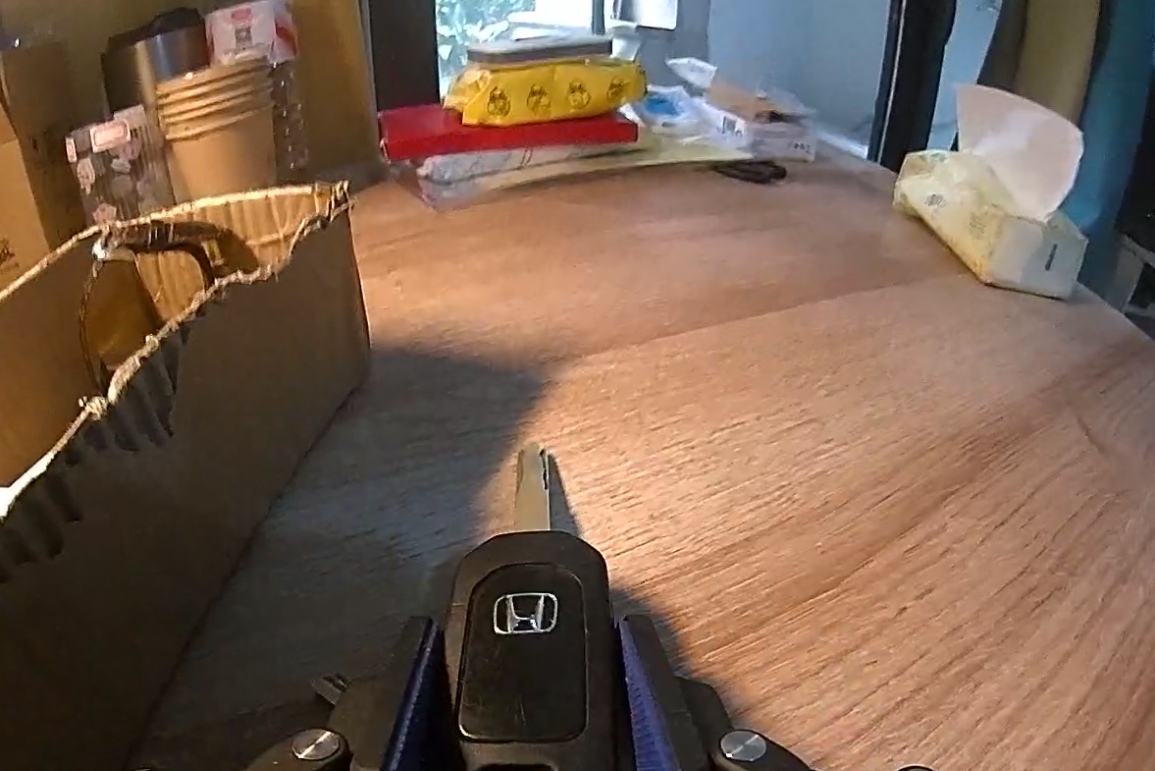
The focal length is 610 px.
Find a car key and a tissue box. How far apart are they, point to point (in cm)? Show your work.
Car key: pixel (526, 633), depth: about 11.3 cm
Tissue box: pixel (957, 194), depth: about 27.6 cm
Difference in the image plane: about 33.7 cm
Depth difference = 27.6 - 11.3 = 16.3 cm
Total distance = sqrt(difference in the image plane^2 + depth difference^2) = sqrt(33.7^2 + 16.3^2) = 37.4 cm
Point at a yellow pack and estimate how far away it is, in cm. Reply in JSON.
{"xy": [548, 88], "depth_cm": 35.2}
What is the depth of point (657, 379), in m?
0.208
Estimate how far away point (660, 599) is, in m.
0.144
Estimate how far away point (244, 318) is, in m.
0.128
